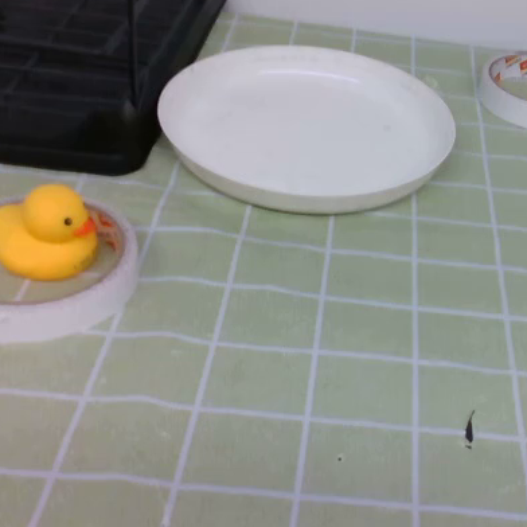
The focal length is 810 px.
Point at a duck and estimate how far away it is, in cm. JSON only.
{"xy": [43, 239], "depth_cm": 38.8}
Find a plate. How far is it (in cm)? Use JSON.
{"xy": [309, 129], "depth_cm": 54.1}
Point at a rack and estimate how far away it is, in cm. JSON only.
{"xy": [67, 54], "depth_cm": 52.3}
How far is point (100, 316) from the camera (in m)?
0.38
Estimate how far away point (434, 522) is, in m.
0.33
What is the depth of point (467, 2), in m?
0.67
